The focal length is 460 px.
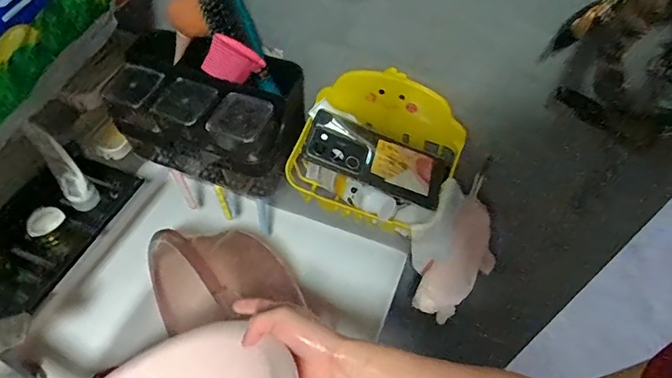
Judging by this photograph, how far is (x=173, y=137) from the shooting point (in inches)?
21.49

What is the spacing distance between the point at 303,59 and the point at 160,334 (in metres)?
0.518

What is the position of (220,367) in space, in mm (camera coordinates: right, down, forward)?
(-138, 214, 549)

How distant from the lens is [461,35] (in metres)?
0.487

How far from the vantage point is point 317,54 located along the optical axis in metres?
0.552

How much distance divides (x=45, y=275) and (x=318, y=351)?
41.8cm

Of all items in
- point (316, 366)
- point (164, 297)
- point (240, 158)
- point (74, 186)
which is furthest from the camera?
point (164, 297)

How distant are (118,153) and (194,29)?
0.722 ft

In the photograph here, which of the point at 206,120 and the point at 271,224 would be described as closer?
the point at 206,120

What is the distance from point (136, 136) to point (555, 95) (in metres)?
0.485

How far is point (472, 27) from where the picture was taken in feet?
1.546

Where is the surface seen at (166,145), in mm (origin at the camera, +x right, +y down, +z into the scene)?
(-208, -54, 565)

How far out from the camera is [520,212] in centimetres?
62.0

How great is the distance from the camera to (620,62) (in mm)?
397

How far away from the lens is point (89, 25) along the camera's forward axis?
1.428ft

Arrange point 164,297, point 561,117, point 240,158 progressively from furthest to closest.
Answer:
point 164,297
point 240,158
point 561,117

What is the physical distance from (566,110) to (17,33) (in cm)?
50.0

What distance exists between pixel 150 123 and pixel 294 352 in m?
0.317

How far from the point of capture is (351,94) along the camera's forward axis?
556 mm

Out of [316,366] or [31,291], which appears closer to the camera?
[316,366]

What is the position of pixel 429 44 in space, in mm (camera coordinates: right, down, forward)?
(105, -163, 518)

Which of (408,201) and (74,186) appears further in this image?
(74,186)

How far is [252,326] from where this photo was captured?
1.421ft
